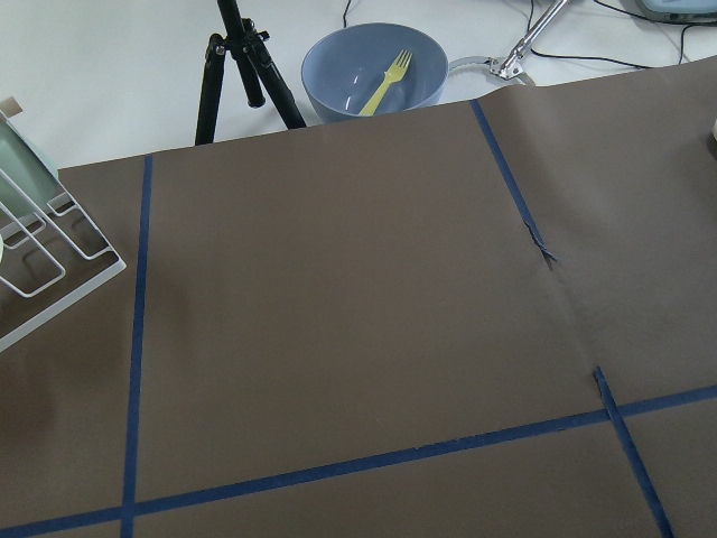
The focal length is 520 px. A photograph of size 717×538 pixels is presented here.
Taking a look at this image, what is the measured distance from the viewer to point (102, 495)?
41.8 cm

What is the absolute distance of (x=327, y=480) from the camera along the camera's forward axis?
415 mm

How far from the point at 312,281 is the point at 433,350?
0.445ft

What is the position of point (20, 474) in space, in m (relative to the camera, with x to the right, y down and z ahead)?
(-0.281, 0.168, 0.429)

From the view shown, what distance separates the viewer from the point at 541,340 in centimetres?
46.8

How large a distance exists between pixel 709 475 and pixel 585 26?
0.740 m

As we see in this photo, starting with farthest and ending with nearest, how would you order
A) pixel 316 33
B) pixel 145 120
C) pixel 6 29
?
pixel 6 29 → pixel 316 33 → pixel 145 120

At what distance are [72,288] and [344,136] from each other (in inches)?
13.21

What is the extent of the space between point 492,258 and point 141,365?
34.7 cm

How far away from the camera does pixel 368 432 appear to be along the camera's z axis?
0.434 metres

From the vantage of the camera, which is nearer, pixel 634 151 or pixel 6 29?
pixel 634 151

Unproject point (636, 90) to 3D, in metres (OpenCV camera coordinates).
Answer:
(0.337, -0.221, 0.631)

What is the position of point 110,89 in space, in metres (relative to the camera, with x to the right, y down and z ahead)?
(-0.403, -0.297, 0.844)

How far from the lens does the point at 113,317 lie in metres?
0.503

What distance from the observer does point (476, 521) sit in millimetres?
394

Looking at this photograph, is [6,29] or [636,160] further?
[6,29]

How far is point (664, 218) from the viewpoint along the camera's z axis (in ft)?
1.744

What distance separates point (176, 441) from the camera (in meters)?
0.438

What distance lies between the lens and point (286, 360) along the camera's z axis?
0.471 metres

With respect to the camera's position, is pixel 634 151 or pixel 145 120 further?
pixel 145 120

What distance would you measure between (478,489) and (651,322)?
0.222m

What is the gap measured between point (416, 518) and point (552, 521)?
0.336 feet

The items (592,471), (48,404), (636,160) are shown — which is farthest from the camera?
(636,160)
